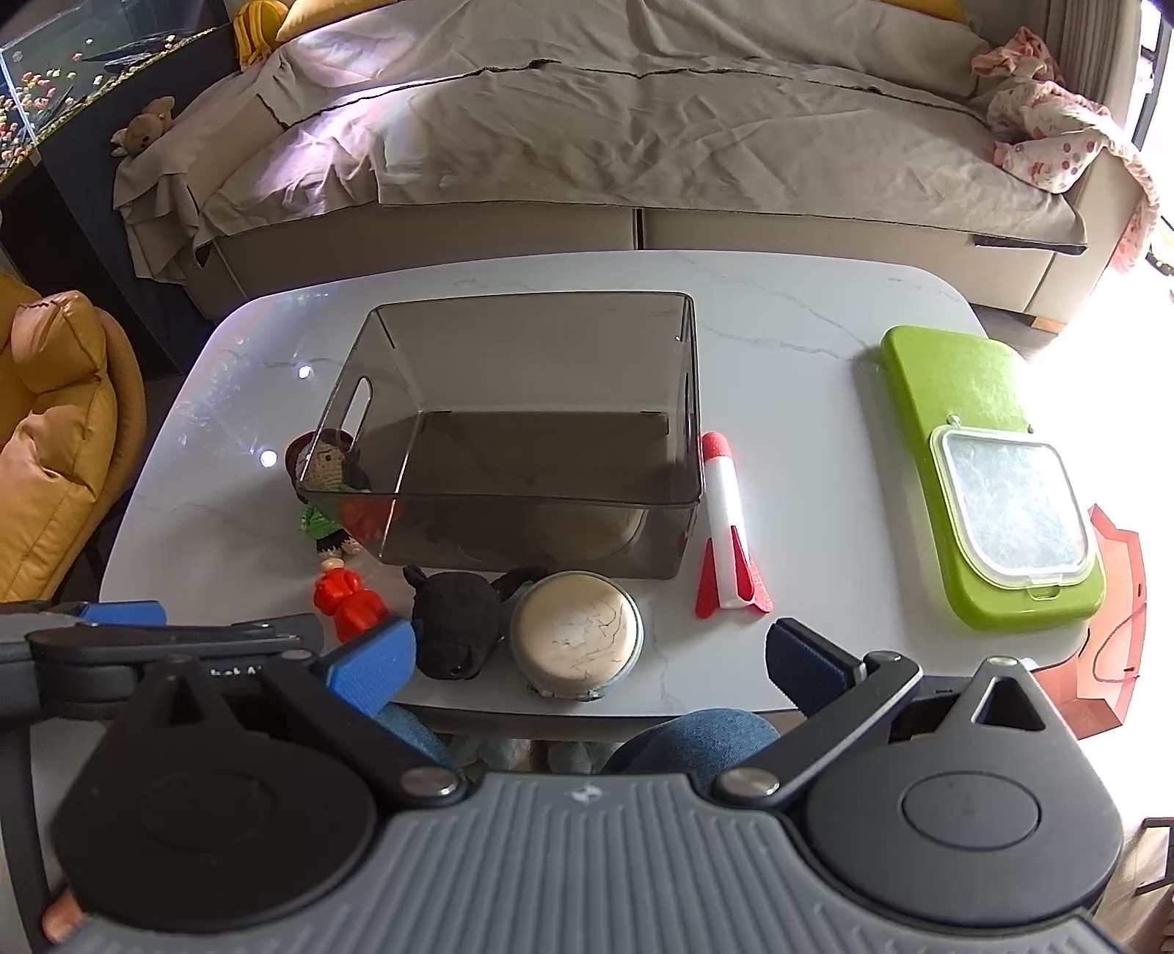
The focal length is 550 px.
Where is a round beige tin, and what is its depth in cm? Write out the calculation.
Pixel: (577, 632)
Endpoints: (507, 635), (643, 635)
Size in the image = 643 - 507 = 136 px
Physical size: about 10.4 cm
Distance = focal length * physical size / size in the image = 550 * 10.4 / 136 = 42.1 cm
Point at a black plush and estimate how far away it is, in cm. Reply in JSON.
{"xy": [452, 621], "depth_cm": 39.2}
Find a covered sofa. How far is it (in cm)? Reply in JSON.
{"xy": [624, 147], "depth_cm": 89.7}
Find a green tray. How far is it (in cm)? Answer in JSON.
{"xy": [976, 412], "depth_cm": 48.4}
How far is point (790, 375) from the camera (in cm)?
56.1
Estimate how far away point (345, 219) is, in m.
1.016
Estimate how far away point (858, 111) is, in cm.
88.8
